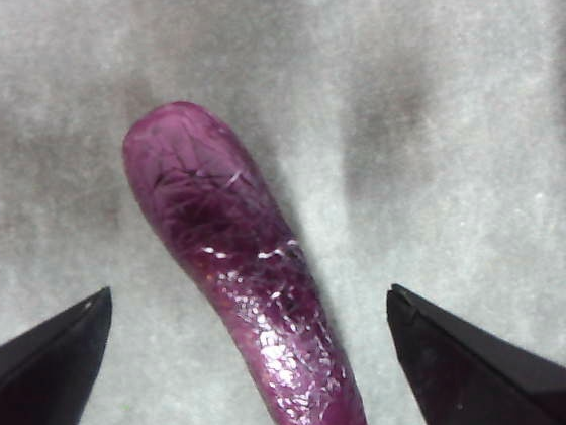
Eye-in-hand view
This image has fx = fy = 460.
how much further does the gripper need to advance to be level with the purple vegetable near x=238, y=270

Estimated 1.0cm.

